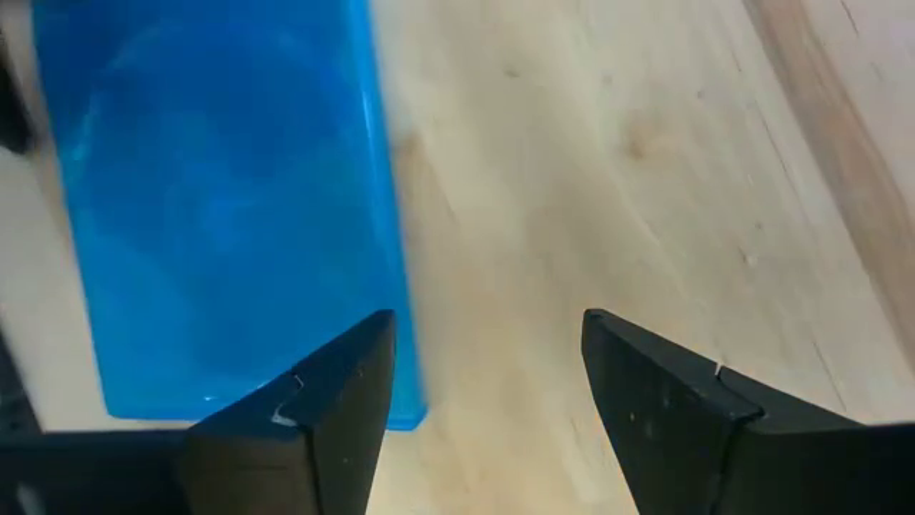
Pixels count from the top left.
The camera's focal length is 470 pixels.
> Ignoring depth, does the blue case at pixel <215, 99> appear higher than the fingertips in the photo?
yes
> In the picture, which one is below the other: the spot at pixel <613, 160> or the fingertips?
the fingertips
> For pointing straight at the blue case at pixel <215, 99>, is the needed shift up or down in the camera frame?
up
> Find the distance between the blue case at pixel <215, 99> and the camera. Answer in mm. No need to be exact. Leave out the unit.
156
